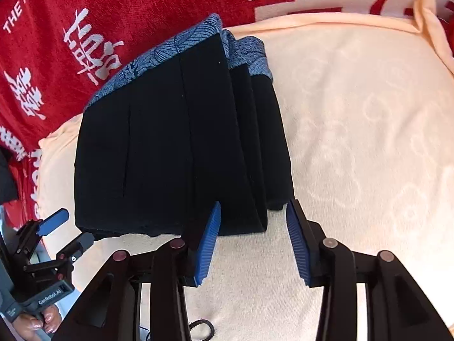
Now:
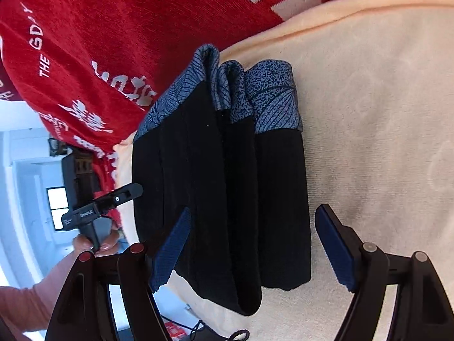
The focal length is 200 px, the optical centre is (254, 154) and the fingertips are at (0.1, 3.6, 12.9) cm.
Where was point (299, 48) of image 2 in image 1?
[266, 39]
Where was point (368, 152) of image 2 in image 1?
[320, 101]
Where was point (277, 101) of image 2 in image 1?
[260, 59]
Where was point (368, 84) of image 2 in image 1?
[317, 63]
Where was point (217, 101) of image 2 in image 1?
[224, 49]
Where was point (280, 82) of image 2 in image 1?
[261, 50]
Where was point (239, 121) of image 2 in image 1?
[236, 67]
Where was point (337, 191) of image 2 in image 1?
[300, 128]
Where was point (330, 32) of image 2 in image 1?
[290, 33]
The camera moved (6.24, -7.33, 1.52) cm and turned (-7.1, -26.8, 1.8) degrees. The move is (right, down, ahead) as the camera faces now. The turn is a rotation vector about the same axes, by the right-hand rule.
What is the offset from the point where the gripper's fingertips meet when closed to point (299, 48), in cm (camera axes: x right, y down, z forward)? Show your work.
Match in image 1: (266, 39)
Lens distortion: significant, but it mostly cancels in the depth
Corrected for the turn = (266, 39) rotated by (7.1, 26.8, -1.8) degrees = (372, -22)
Disparity in x = 372 - 299 = 73 px
Pixels from centre = 372 - 254 = 118 px
Depth = (focal length * move right - pixels from centre * move ahead) / disparity = (200 * 6.24 - 118 * 1.52) / 73 = (1248 - 179.36) / 73 = 1068.64 / 73 = 14.6 cm
Right of the camera ~ 3.7 cm
Down from the camera ~ -8.8 cm
Offset = (right, down, depth) - fingertips = (3.7, -8.8, 14.6) - (0.1, 3.6, 12.9) = (3.6, -12.4, 1.7) cm
If I closed now, would that point be between the fingertips? no
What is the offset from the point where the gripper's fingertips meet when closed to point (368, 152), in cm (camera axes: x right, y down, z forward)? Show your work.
Match in image 1: (320, 101)
Lens distortion: significant, but it mostly cancels in the depth
Corrected for the turn = (320, 101) rotated by (7.1, 26.8, -1.8) degrees = (460, 44)
Disparity in y = 44 - 152 = -108 px
Pixels from centre = 44 - 154 = -110 px
Depth = (focal length * move down - pixels from centre * move ahead) / disparity = (200 * (-7.33) - (-110) * 1.52) / (-108) = (-1466 - (-167.2)) / (-108) = -1298.8 / (-108) = 12.0 cm
Right of the camera ~ 7.7 cm
Down from the camera ~ -0.2 cm
Offset = (right, down, depth) - fingertips = (7.7, -0.2, 12.0) - (0.1, 3.6, 12.9) = (7.6, -3.8, -0.9) cm
If I closed now, would that point be between the fingertips? no
